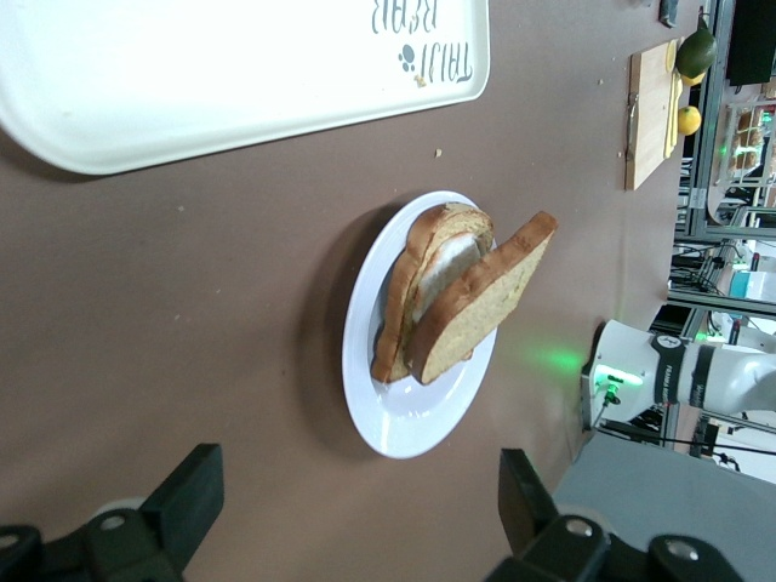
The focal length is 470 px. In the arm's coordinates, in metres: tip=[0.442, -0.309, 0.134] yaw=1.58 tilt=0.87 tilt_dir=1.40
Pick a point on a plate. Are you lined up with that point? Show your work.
Plate: at (403, 417)
Going straight down, the gripper lands at: (174, 377)
Offset right in the picture ≈ 0.170 m
Offset up in the picture ≈ -0.087 m
Picture right, in the arm's axes = (cos(yaw), sin(yaw)) = (cos(1.58), sin(1.58)) = (-0.009, 1.000)
Picture up, in the arm's axes = (-sin(yaw), cos(yaw)) = (-1.000, -0.009)
Move = offset right × picture right + offset up × picture up = 0.170 × (-0.009, 1.000) + (-0.087) × (-1.000, -0.009) = (0.085, 0.171) m
Target = tip + move = (0.442, -0.309) + (0.085, 0.171) = (0.527, -0.138) m
Length of the move = √(0.085² + 0.171²) = 0.191 m
Lined up (within 0.02 m)? 0.191 ≥ 0.02, so no
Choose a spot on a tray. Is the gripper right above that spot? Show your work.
Tray: at (117, 85)
Going straight down, the gripper lands at: (174, 377)
Offset right in the picture ≈ -0.012 m
Offset up in the picture ≈ 0.145 m
Picture right, in the arm's axes = (cos(yaw), sin(yaw)) = (cos(1.58), sin(1.58)) = (-0.009, 1.000)
Picture up, in the arm's axes = (-sin(yaw), cos(yaw)) = (-1.000, -0.009)
Move = offset right × picture right + offset up × picture up = -0.012 × (-0.009, 1.000) + 0.145 × (-1.000, -0.009) = (-0.145, -0.013) m
Target = tip + move = (0.442, -0.309) + (-0.145, -0.013) = (0.297, -0.322) m
Length of the move = √((-0.145)² + (-0.013)²) = 0.146 m
Lined up (within 0.02 m)? 0.146 ≥ 0.02, so no
